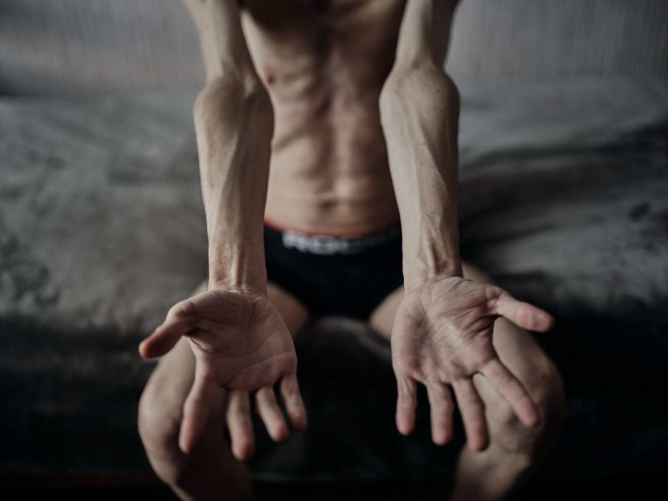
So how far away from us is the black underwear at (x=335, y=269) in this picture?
104 cm

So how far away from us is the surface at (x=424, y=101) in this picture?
86 cm

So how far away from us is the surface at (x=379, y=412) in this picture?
96 cm

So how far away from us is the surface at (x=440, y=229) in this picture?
76 cm

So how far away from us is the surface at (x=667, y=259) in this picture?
103 cm

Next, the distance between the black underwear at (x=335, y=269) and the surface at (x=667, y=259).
58 cm

